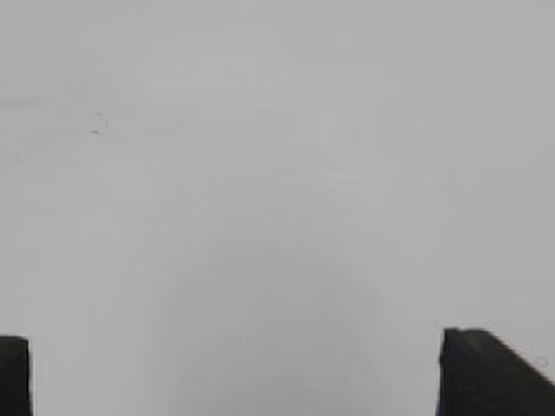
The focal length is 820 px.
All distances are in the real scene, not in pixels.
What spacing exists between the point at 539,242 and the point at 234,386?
19.0 centimetres

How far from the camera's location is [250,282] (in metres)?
0.443

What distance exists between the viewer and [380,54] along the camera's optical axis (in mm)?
558

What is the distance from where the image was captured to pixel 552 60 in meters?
0.554

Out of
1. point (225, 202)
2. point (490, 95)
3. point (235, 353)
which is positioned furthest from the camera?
point (490, 95)

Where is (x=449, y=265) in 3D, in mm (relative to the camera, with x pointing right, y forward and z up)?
(94, 451, -32)

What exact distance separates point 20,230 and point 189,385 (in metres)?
0.140

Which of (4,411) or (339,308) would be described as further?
(339,308)

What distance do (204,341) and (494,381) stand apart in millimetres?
330

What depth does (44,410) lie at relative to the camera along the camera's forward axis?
1.297ft

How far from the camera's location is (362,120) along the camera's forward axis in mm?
520

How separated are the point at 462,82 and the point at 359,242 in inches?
5.87

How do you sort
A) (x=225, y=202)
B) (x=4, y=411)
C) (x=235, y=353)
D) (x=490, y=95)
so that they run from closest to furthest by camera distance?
(x=4, y=411) < (x=235, y=353) < (x=225, y=202) < (x=490, y=95)

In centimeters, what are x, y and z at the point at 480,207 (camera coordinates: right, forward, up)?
(11.7, 47.7, 0.0)

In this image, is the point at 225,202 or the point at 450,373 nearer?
the point at 450,373

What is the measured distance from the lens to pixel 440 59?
55.5 cm

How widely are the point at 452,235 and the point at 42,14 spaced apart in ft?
1.081

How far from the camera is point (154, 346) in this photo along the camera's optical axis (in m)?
0.418

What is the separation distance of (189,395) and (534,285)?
193 mm

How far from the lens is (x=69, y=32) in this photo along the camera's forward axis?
57.1 centimetres

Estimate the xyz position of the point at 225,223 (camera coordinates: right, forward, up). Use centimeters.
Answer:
(-3.0, 46.8, -0.9)

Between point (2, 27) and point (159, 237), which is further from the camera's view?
point (2, 27)

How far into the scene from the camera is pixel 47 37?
567 millimetres
